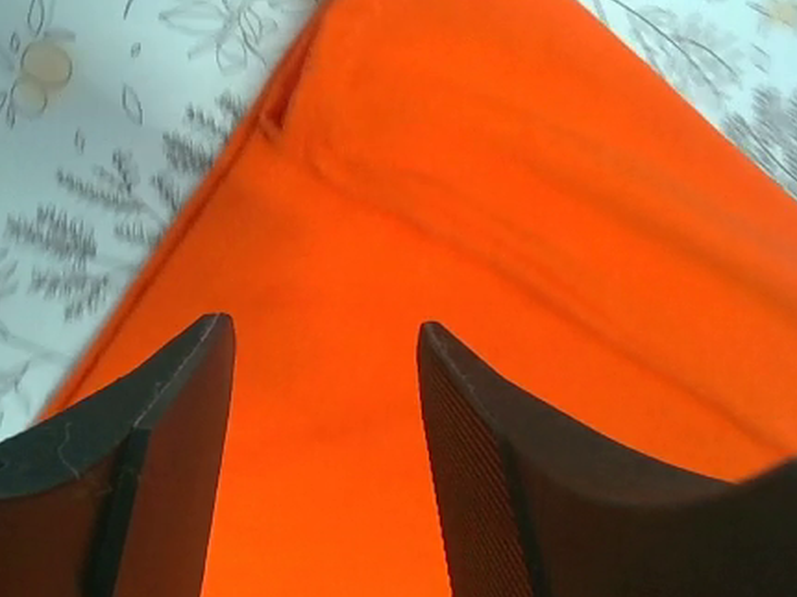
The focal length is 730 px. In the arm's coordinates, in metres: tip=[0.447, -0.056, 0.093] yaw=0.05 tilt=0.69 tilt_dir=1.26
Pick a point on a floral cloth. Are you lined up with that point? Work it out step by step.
Floral cloth: at (17, 37)
Going straight down, the gripper lands at: (253, 253)
Offset right in the picture ≈ -0.061 m
Offset up in the picture ≈ 0.062 m
Picture right, in the arm's axes = (cos(yaw), sin(yaw)) = (cos(0.05), sin(0.05)) = (0.999, 0.050)
Picture up, in the arm's axes = (-sin(yaw), cos(yaw)) = (-0.050, 0.999)
Move = offset right * picture right + offset up * picture up = -0.061 * (0.999, 0.050) + 0.062 * (-0.050, 0.999) = (-0.064, 0.059) m
New position = tip + move = (0.447, -0.056) + (-0.064, 0.059) = (0.383, 0.003) m
Length of the move = sqrt((-0.064)^2 + 0.059^2) = 0.087 m
Lined up (within 0.02 m)? 0.087 >= 0.02, so no
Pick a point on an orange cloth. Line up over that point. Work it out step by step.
Orange cloth: at (457, 158)
Going straight down, the gripper lands at: (253, 253)
Offset right in the picture ≈ 0.063 m
Offset up in the picture ≈ 0.028 m
Picture right, in the arm's axes = (cos(yaw), sin(yaw)) = (cos(0.05), sin(0.05)) = (0.999, 0.050)
Picture up, in the arm's axes = (-sin(yaw), cos(yaw)) = (-0.050, 0.999)
Move = offset right * picture right + offset up * picture up = 0.063 * (0.999, 0.050) + 0.028 * (-0.050, 0.999) = (0.062, 0.031) m
New position = tip + move = (0.447, -0.056) + (0.062, 0.031) = (0.509, -0.025) m
Length of the move = sqrt(0.062^2 + 0.031^2) = 0.069 m
Lined up to begin with (within 0.02 m)? 0.069 >= 0.02, so no
